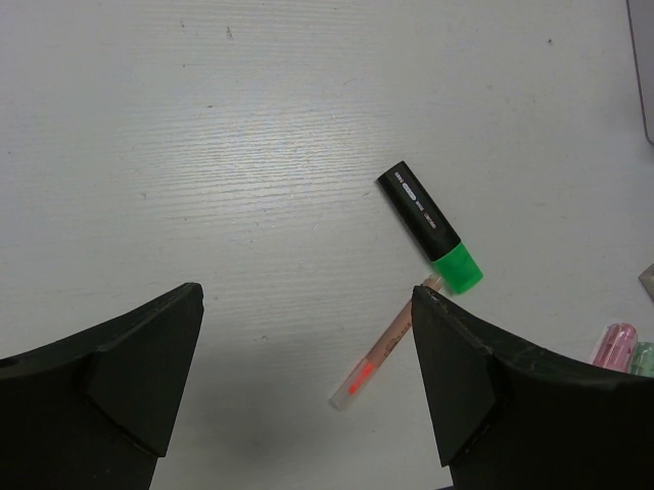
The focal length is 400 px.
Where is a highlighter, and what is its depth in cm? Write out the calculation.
Location: (451, 259)
Endpoints: (391, 168), (470, 288)
Apparent span = √((470 - 391)² + (288 - 168)²) = 144 px
True span ≈ 10.4 cm
Distance = focal length · true span / apparent span = 400 · 10.4 / 144 = 28.9 cm
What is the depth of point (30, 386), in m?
0.063
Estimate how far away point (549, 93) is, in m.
0.325
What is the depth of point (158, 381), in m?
0.112
